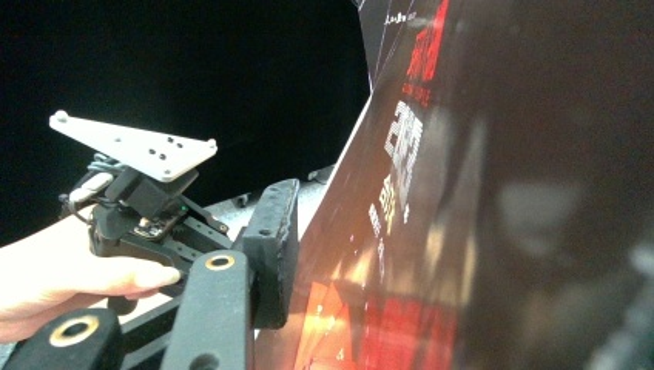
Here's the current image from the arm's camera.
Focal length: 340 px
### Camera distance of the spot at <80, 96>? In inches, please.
41 in

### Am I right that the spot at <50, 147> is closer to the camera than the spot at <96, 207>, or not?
No

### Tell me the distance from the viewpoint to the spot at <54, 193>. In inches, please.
45 in

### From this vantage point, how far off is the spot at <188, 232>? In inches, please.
10 in

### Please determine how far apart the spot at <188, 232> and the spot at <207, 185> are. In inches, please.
48 in

